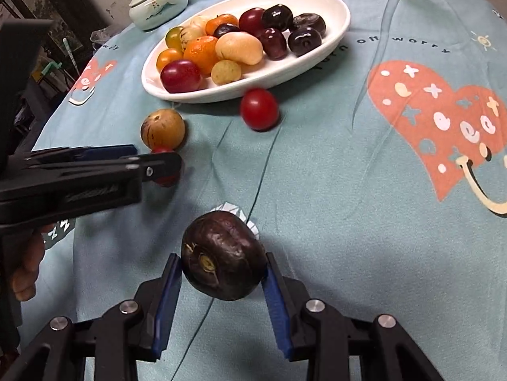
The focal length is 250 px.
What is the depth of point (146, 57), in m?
0.358
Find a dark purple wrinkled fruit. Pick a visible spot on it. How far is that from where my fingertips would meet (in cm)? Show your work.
Where the fingertips would meet: pixel (225, 265), depth ~ 12.9 cm
Dark purple wrinkled fruit: pixel (224, 256), depth ~ 10.1 cm
Forward = object depth - fingertip depth = 10.1 - 12.9 = -2.8 cm
Right of the fingertips ~ -0.1 cm
Down from the fingertips ~ -1.2 cm
Total distance = sqrt(forward**2 + right**2 + down**2) = sqrt((-2.8)**2 + (-0.1)**2 + (-1.2)**2) = 3.0 cm
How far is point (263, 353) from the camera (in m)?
0.122
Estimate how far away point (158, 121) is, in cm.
20.1
